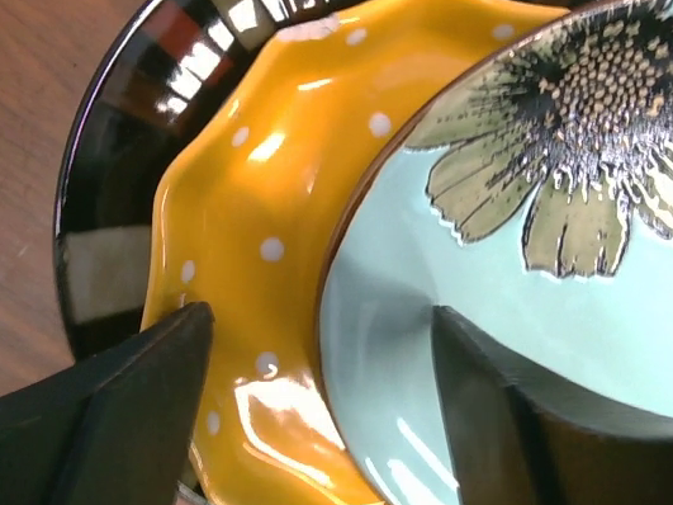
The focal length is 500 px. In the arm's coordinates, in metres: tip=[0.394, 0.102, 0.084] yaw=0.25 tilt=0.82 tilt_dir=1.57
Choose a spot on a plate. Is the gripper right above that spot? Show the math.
Plate: at (251, 201)
Spot straight below the gripper: (311, 306)
Error right in the image ≈ -0.019 m
Error up in the image ≈ 0.034 m
Image right, in the arm's axes = (cos(yaw), sin(yaw)) = (cos(0.25), sin(0.25)) = (0.969, 0.247)
Image up, in the arm's axes = (-sin(yaw), cos(yaw)) = (-0.247, 0.969)
Move = error right × image right + error up × image up = -0.019 × (0.969, 0.247) + 0.034 × (-0.247, 0.969) = (-0.027, 0.028) m
Goal = tip + move = (0.394, 0.102) + (-0.027, 0.028) = (0.367, 0.130) m
Distance to move = √((-0.027)² + 0.028²) = 0.039 m
Lined up (within 0.02 m)? 0.039 ≥ 0.02, so no
